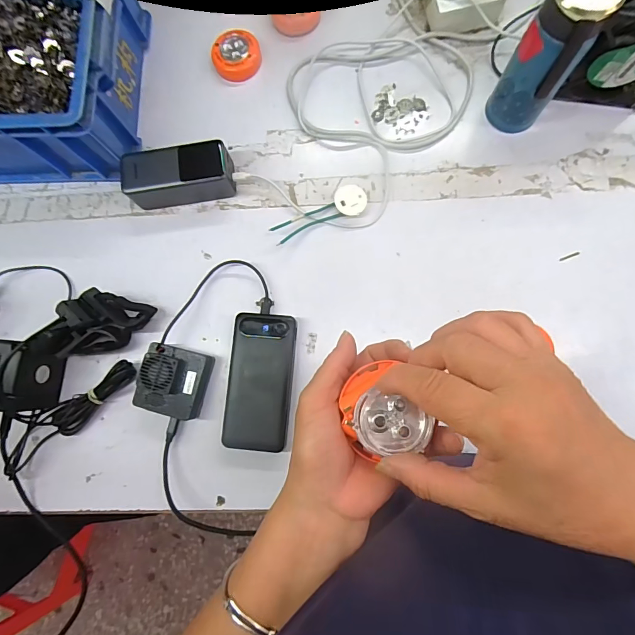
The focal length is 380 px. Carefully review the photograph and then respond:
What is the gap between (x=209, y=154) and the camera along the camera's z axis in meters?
0.473

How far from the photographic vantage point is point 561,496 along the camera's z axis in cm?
16.9

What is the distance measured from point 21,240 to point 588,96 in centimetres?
77.9

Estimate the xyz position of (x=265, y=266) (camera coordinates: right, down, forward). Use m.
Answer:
(-0.066, -0.065, 0.492)

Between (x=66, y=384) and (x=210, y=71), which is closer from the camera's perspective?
(x=66, y=384)

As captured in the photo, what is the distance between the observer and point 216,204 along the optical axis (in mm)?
515

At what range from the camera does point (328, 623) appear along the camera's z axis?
19.6cm

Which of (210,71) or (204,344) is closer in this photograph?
(204,344)

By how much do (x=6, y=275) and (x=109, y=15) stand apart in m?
0.349

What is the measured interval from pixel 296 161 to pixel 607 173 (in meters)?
0.393

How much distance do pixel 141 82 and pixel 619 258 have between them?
26.72 inches

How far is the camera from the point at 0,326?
0.511 meters

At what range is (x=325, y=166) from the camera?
510 millimetres

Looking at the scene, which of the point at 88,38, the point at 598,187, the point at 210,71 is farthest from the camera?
the point at 210,71

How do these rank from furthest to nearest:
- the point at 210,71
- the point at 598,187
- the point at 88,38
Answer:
the point at 210,71 > the point at 598,187 > the point at 88,38

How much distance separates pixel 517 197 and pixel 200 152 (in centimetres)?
40.1

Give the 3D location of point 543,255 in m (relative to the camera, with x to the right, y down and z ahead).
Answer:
(0.278, -0.076, 0.473)

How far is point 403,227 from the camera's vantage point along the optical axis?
0.481m

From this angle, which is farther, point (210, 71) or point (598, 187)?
point (210, 71)

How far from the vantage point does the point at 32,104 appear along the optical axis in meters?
0.458

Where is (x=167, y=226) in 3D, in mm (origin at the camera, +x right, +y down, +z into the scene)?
(-202, -123, 518)

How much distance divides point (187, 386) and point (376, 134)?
0.401m

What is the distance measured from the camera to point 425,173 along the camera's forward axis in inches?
19.59
